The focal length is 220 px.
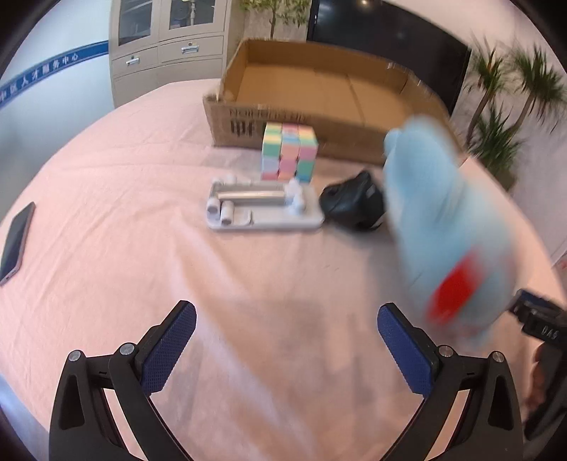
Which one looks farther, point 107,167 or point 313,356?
point 107,167

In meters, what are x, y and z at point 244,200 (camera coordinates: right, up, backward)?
(-0.038, 0.037, -0.208)

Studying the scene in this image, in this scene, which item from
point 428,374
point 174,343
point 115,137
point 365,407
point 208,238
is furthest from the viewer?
point 115,137

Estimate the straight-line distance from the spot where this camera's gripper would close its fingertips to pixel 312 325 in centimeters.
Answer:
3.5

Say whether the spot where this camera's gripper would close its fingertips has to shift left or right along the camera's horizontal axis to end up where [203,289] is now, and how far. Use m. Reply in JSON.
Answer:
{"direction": "left", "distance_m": 0.059}

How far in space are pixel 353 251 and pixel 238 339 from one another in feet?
0.412

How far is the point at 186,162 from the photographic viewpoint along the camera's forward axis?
25.8cm

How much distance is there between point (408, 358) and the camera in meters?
0.067

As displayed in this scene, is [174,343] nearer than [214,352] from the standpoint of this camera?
Yes

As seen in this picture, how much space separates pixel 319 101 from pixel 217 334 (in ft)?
1.412

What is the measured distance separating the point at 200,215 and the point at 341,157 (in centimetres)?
22.4

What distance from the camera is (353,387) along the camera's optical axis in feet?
0.381

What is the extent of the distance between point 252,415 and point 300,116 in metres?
0.301

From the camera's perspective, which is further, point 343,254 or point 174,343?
point 343,254

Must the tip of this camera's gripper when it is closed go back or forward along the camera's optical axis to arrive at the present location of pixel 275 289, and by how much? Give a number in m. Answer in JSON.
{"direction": "forward", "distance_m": 0.029}

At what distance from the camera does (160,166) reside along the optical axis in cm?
24.9

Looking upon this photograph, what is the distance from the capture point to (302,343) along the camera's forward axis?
0.135 m

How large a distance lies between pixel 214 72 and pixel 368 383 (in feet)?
4.603

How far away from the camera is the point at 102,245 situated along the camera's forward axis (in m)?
0.158

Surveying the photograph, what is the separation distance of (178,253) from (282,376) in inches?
4.93

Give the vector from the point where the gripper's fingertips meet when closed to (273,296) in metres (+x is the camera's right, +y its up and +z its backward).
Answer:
(-0.007, -0.007, -0.025)

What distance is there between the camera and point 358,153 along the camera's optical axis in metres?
0.298

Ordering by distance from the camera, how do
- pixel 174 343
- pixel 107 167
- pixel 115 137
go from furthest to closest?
pixel 115 137, pixel 107 167, pixel 174 343

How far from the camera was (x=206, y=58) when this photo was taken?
0.858 m

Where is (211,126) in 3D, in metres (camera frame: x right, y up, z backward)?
(-0.099, 0.152, -0.257)

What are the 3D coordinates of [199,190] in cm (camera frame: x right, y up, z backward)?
(-9.3, 5.3, -22.3)

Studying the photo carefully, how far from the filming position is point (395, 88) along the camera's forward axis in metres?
0.432
